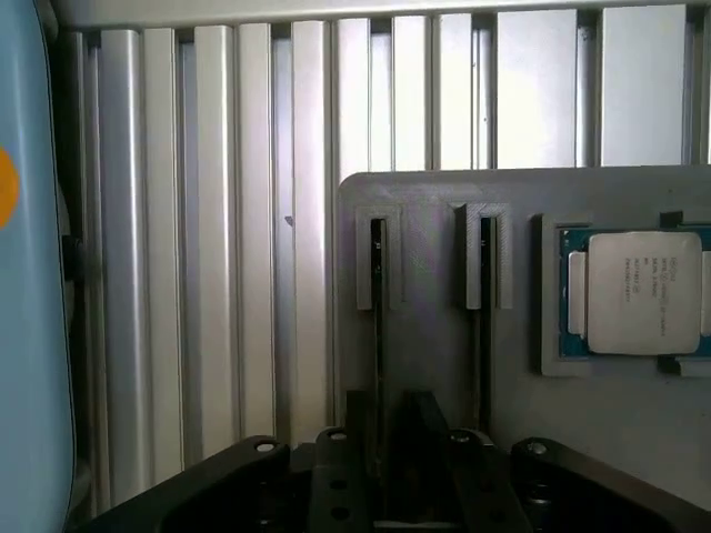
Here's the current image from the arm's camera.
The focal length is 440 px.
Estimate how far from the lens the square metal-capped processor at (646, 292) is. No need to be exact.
15 cm
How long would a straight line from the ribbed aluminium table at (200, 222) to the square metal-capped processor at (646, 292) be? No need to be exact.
17 cm
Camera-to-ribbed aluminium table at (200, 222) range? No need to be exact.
18 cm
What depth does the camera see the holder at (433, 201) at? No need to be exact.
17 cm
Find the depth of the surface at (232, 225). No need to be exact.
18 cm
